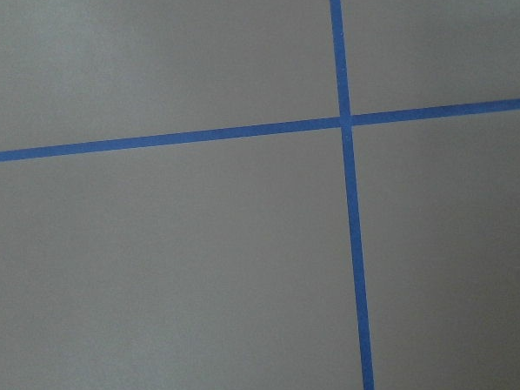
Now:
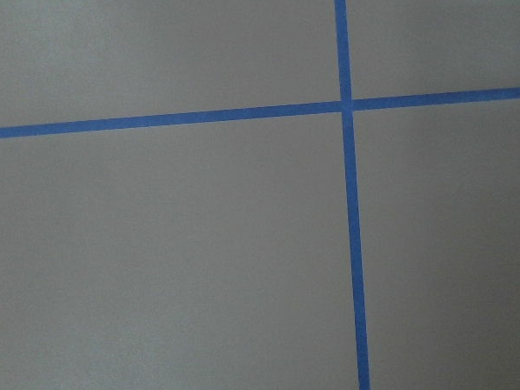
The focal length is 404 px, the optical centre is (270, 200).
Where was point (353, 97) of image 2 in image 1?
[352, 113]
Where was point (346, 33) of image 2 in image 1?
[344, 51]
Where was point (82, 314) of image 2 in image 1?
[95, 326]
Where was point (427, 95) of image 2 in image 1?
[424, 109]
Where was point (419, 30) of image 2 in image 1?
[415, 47]
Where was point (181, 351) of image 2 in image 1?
[190, 361]
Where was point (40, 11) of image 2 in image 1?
[53, 39]
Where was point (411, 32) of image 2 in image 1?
[407, 49]
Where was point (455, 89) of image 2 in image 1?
[451, 102]
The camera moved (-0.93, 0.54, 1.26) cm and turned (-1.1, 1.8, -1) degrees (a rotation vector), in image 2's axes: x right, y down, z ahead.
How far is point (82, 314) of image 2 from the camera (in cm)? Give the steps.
Same point in image 1: (95, 326)
Lens distortion: small
Corrected for the turn = (95, 326) rotated by (1.1, -1.8, 1) degrees = (79, 316)
Shift in x = 79 − 82 = -3 px, too small to triangulate
Depth ≈ 38.2 cm
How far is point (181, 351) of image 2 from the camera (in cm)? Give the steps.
Same point in image 1: (190, 361)
Lens distortion: small
Corrected for the turn = (190, 361) rotated by (1.1, -1.8, 1) degrees = (175, 352)
Shift in x = 175 − 181 = -6 px, too small to triangulate
Depth ≈ 37.7 cm
